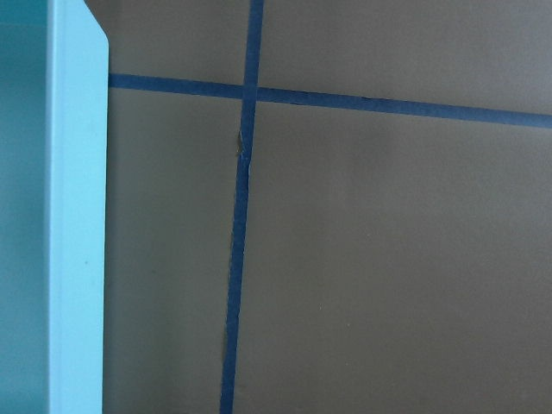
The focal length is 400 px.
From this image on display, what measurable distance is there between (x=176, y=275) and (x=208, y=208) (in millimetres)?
57

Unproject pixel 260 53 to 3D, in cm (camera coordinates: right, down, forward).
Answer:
(-1.3, -11.1, 29.3)

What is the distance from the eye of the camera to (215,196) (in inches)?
11.79

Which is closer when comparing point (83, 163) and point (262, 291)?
point (83, 163)

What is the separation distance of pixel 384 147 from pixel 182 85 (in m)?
0.158

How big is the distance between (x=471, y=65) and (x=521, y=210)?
4.78 inches

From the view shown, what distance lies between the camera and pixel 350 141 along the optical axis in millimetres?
303

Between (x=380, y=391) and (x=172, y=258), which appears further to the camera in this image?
(x=380, y=391)

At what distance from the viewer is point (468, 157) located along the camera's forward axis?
0.310 metres

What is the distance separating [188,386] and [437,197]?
244mm

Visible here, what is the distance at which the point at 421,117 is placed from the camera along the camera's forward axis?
0.305 m

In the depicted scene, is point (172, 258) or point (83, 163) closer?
point (83, 163)

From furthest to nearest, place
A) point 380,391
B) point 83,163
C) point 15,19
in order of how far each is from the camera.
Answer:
1. point 380,391
2. point 15,19
3. point 83,163

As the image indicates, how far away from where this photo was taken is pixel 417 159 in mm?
307

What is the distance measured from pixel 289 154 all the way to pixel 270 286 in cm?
10.2

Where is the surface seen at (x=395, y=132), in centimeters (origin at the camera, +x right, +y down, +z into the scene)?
(9.0, -5.6, 30.5)

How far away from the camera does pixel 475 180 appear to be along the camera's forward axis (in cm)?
31.2

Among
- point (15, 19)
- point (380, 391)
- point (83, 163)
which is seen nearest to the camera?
point (83, 163)

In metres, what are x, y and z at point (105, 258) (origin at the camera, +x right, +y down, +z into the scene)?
(-0.128, 0.039, 0.298)

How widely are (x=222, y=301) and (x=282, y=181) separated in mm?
103

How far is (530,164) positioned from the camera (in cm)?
31.4

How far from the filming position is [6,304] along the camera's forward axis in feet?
0.950

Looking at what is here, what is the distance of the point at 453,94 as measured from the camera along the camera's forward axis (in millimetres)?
305
